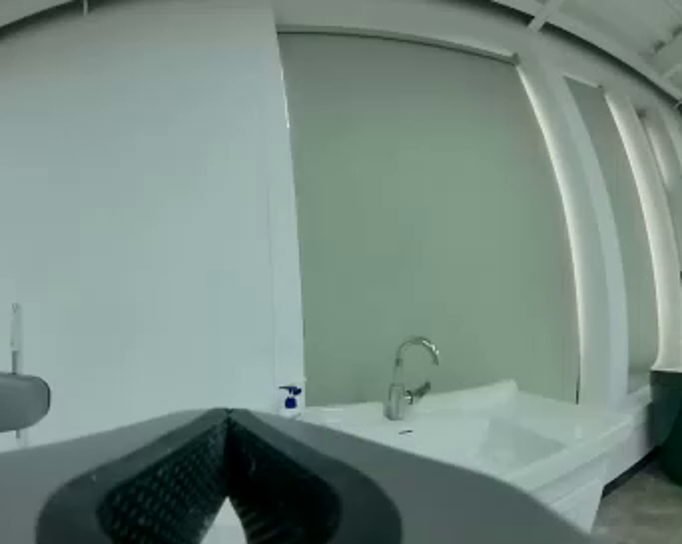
> I'd like the distance from the camera to point [172, 315]. (Unit: millimeters) Number only.
828
> How far into the scene is point [511, 335], counting from the camera in millimeters? Number only.
1386
> At what distance from the camera does point [467, 457] appear in millimeters? Number only.
875
> Which is nearer in depth, point [409, 44] or point [172, 172]?
point [172, 172]
> Tell me how far into the scene point [172, 98] sits, measured from the camera. (Unit: millimeters) Number only.
932
> I'd like the distance from the camera to point [437, 423]. (Unit: millimeters) Number only.
885
